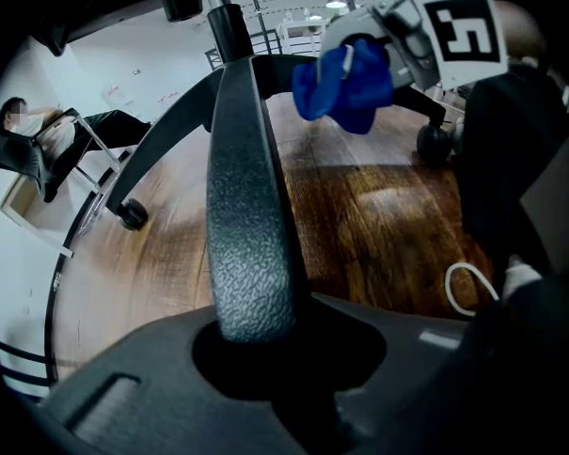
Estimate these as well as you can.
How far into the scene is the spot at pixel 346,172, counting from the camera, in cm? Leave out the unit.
19.7

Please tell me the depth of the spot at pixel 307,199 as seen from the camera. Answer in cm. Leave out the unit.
18.6

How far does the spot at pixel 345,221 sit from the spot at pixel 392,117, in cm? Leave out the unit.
40.5

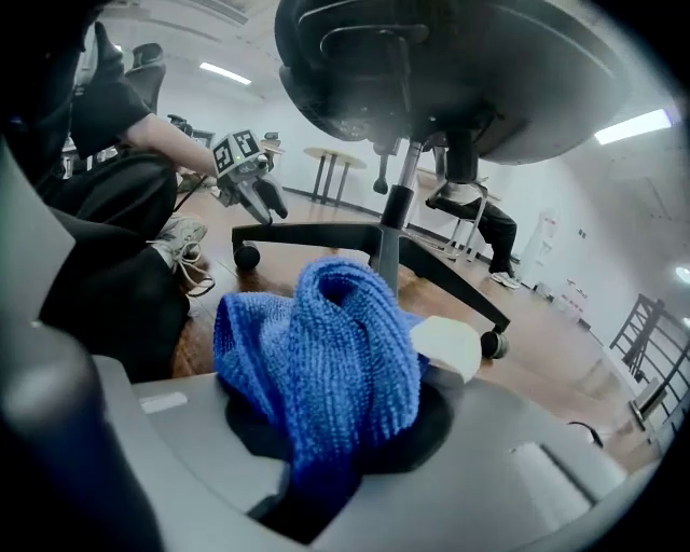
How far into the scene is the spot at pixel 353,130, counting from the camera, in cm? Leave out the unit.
31.5

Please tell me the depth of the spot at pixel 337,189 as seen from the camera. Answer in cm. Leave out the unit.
267.4

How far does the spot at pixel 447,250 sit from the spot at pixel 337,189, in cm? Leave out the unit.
203.1

